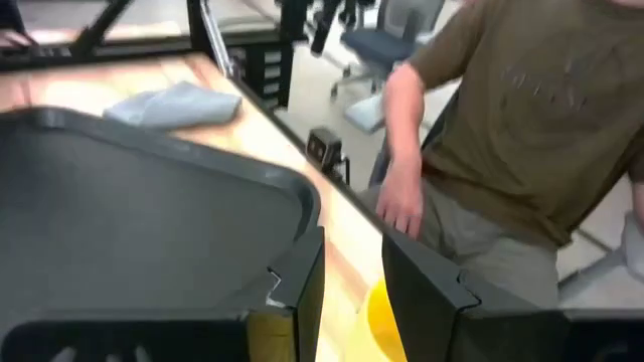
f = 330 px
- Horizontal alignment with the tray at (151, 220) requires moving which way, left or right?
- The tray at (151, 220)? left.
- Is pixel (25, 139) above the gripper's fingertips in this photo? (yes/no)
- Yes.
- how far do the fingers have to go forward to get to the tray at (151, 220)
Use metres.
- 0.23 metres.
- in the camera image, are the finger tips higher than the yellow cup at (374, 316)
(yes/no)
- Yes.
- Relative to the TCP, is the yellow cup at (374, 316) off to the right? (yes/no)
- Yes
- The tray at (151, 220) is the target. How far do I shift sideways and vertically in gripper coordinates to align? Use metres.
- It's 0.20 metres left and 0.11 metres down in the gripper's frame.
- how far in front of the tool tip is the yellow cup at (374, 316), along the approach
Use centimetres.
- Something like 11 centimetres.
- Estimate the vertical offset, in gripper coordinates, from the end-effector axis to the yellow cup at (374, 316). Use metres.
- It's 0.13 metres down.
